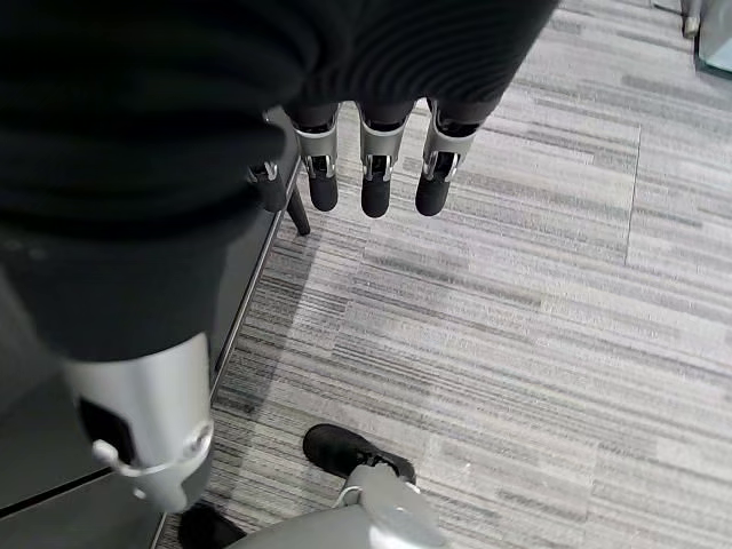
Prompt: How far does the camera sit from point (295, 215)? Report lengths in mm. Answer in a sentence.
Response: Along the camera's viewing axis, point (295, 215) is 597 mm out.

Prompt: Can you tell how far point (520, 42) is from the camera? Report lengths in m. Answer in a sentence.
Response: From the lens, point (520, 42) is about 0.074 m away.

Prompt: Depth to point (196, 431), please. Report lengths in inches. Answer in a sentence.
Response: The camera sees point (196, 431) at a depth of 3.3 in.

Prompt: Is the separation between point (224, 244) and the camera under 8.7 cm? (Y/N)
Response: Y

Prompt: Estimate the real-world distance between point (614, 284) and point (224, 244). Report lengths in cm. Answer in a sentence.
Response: Between point (614, 284) and point (224, 244), the distance is 73.2 cm.

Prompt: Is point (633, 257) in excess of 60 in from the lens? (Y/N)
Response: N

